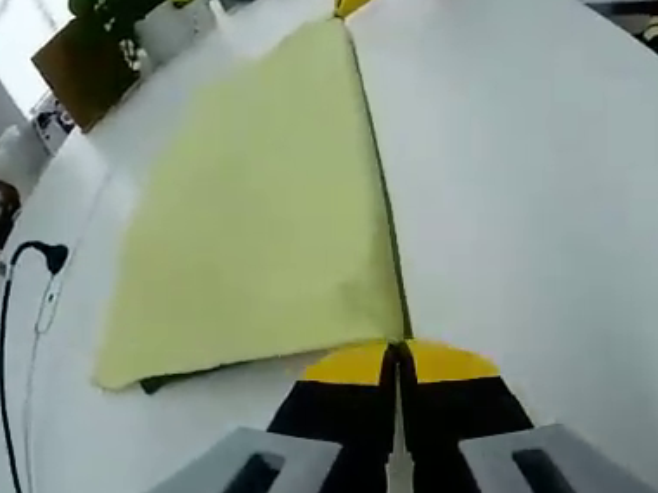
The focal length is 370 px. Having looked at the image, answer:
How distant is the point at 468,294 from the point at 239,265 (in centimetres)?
11.3

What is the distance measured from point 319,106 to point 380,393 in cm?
21.3

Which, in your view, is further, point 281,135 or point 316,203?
point 281,135

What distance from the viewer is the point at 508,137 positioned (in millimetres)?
164

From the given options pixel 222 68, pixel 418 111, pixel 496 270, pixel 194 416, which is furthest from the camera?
pixel 222 68

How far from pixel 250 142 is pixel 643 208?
25.5 cm

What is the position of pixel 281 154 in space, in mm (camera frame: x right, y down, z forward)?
(-32, -59, 233)

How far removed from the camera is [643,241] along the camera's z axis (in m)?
0.104

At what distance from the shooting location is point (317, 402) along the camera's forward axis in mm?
83

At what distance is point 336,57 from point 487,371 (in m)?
0.284

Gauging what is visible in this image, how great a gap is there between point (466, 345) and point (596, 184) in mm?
91

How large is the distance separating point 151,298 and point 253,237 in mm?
87

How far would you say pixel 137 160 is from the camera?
38.9cm

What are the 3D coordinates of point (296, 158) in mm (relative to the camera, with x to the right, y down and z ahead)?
(-21, -54, 221)

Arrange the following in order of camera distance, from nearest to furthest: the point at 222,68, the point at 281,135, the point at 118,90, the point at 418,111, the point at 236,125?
1. the point at 418,111
2. the point at 281,135
3. the point at 236,125
4. the point at 222,68
5. the point at 118,90

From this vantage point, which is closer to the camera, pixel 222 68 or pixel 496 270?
pixel 496 270

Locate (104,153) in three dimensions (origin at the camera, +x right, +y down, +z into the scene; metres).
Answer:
(-0.375, -0.128, 0.501)

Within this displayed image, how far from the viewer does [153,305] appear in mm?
209

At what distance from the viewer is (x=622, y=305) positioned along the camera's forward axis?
9.9 cm

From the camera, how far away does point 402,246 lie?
160 mm

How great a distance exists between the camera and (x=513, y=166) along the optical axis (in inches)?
6.04

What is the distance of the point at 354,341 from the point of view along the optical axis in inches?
5.12

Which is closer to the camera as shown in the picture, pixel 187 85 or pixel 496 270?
pixel 496 270
